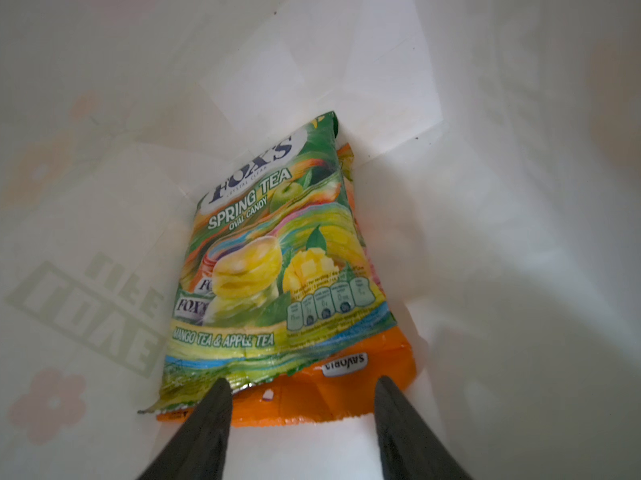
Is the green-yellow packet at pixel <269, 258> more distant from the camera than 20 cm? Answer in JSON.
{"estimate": false}
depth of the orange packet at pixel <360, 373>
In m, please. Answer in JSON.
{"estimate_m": 0.123}
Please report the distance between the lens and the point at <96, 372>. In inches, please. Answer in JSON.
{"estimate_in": 5.1}
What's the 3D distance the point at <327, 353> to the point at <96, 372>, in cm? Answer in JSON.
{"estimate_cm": 11.8}
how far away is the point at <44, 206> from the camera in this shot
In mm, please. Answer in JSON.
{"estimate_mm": 125}
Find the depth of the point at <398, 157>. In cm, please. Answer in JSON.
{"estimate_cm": 19.2}
